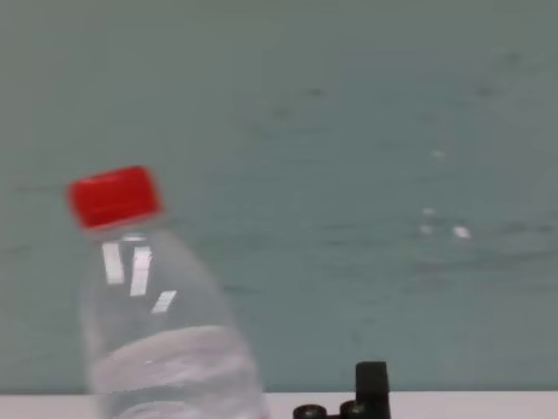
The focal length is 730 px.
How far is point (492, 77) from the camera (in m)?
0.478
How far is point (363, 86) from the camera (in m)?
0.517
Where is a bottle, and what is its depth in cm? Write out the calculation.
Pixel: (172, 369)
Endpoints: (94, 392), (248, 348)
Size in the image = sqrt((248 - 94)**2 + (392 - 348)**2) = 160 px
Physical size ~ 6.0 cm
Depth = focal length * physical size / size in the image = 730 * 6.0 / 160 = 27.4 cm
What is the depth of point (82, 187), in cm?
26.9
